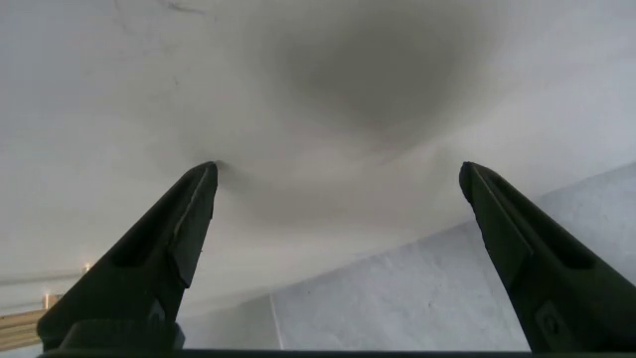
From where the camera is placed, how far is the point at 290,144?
16.1cm

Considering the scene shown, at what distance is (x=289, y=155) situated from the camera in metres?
0.168

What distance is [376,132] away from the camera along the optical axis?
0.168 metres
